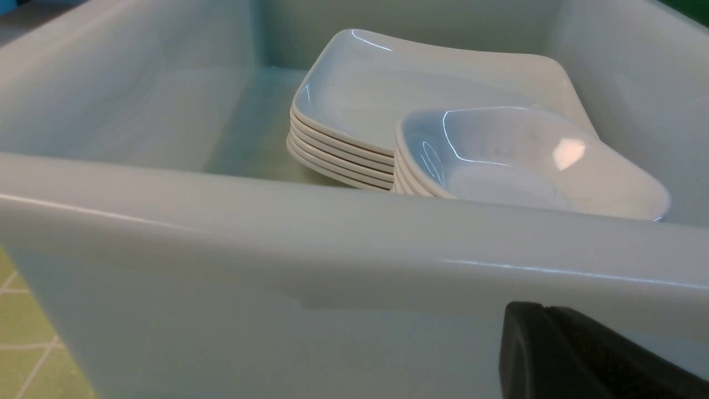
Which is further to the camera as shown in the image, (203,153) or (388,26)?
(388,26)

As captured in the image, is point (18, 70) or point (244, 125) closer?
point (18, 70)

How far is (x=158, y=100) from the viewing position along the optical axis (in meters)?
0.313

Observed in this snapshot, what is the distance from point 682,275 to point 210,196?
12.3 cm

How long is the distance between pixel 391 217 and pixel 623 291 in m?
0.060

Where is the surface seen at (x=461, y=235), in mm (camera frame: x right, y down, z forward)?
(28, 8, 133)

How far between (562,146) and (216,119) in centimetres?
28.5

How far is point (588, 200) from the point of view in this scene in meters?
0.281

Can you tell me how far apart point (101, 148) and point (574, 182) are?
0.259 meters

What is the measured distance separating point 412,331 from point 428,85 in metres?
0.366

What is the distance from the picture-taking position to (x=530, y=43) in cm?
56.4

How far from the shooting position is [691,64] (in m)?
0.328

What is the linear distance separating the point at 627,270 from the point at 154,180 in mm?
127

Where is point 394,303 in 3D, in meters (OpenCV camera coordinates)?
(0.010, 0.026, 0.134)

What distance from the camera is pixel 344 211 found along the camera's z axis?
0.447ft

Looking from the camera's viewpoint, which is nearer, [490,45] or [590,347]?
[590,347]

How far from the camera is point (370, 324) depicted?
0.156 meters

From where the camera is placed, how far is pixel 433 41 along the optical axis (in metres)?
0.563

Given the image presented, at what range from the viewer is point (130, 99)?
0.276 m

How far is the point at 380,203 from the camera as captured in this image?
139mm

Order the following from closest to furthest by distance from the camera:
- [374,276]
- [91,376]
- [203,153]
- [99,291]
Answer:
[374,276] < [99,291] < [91,376] < [203,153]

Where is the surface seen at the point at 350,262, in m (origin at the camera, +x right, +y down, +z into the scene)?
(-0.002, 0.015, 0.129)

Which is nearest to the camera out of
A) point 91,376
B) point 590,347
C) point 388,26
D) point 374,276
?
point 590,347
